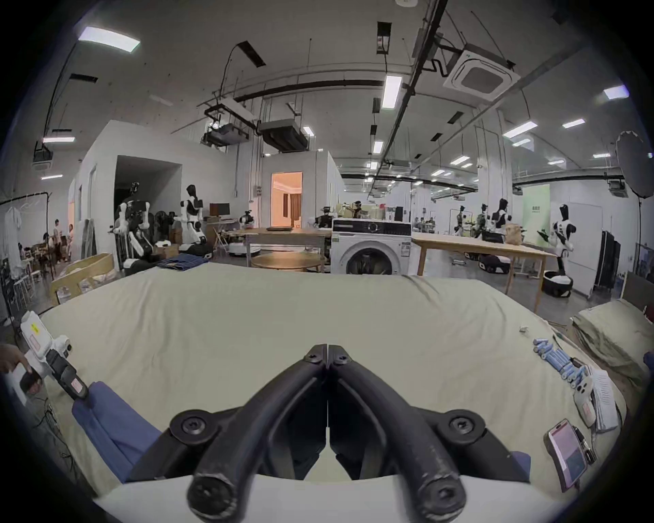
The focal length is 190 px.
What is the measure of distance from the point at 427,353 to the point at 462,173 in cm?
955.9

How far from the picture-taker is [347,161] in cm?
823.4

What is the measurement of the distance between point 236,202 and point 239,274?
19.248 ft

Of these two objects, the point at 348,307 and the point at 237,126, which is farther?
the point at 237,126

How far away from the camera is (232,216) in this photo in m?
5.873

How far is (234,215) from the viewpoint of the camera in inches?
231.68

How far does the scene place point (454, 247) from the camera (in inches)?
49.30

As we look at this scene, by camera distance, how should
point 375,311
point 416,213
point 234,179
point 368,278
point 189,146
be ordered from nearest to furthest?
point 375,311
point 368,278
point 189,146
point 234,179
point 416,213

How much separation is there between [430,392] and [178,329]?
609 millimetres

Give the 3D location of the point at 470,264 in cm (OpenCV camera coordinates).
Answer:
(347.5, 6.0, 384.7)

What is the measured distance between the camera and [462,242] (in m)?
1.308

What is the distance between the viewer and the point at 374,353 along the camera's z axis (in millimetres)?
394

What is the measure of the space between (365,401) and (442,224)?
327.80 inches

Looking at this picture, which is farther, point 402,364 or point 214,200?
point 214,200

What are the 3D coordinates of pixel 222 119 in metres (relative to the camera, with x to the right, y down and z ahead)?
(-3.068, -4.196, 4.139)

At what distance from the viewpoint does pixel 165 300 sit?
54.5 cm

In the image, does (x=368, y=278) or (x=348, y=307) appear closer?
(x=348, y=307)

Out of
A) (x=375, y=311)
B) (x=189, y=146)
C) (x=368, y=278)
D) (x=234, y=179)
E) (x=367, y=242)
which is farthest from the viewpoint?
(x=234, y=179)

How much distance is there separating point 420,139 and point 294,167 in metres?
6.277

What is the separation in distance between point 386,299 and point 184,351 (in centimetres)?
65.4

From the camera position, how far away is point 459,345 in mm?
386

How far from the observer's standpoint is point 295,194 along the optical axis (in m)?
6.808

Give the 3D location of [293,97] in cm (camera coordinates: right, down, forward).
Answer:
(-116.7, -571.8, 512.3)
